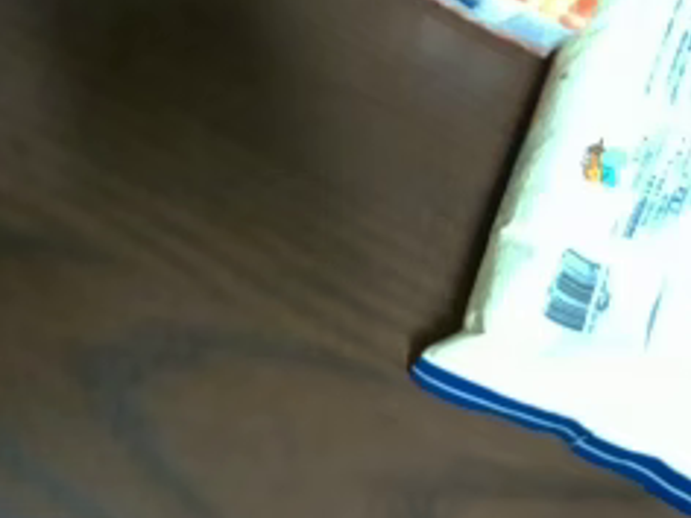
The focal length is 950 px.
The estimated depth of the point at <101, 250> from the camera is 281 mm.
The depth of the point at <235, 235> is 303 mm.
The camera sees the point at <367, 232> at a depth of 325 mm.
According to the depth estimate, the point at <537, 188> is 326 mm from the camera.
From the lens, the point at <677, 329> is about 325 mm away.
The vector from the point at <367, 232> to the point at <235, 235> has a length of 46 mm.
